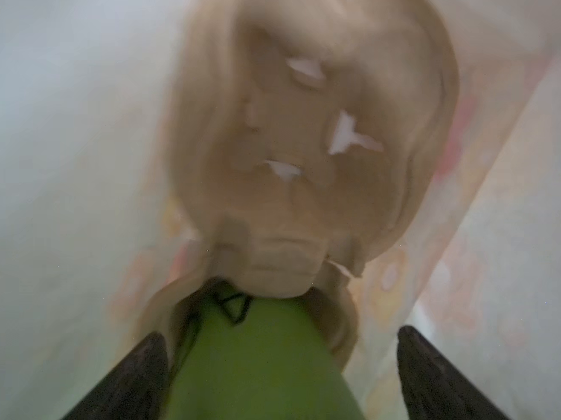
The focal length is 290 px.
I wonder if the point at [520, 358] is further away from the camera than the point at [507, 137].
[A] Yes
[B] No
A

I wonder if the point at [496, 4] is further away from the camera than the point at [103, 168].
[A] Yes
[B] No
B

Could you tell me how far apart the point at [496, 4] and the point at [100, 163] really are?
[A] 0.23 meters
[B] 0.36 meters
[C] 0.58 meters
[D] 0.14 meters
A

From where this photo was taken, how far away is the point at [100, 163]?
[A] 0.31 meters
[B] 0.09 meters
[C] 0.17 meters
C

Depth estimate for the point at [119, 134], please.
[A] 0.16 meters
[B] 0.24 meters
A

